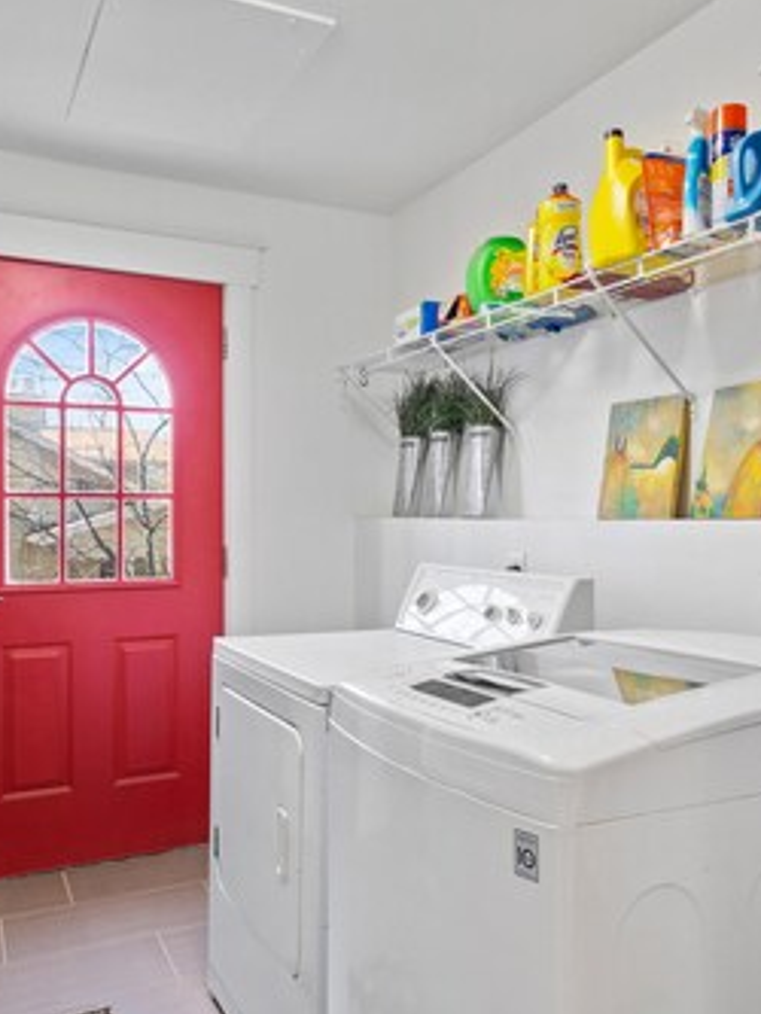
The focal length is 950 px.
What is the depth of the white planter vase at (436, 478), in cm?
301.2
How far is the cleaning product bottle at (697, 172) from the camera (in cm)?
176.8
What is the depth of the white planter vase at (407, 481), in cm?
316.8
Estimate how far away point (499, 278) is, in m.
2.506
